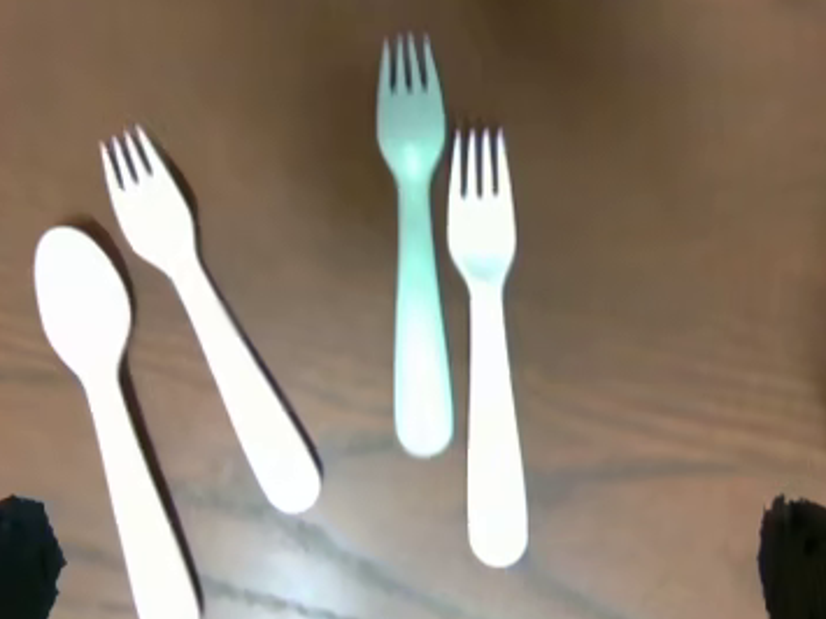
From the tips of the fingers, how far is it to the lone spoon at pixel x=115, y=433 (meters)? Just the number.
0.222
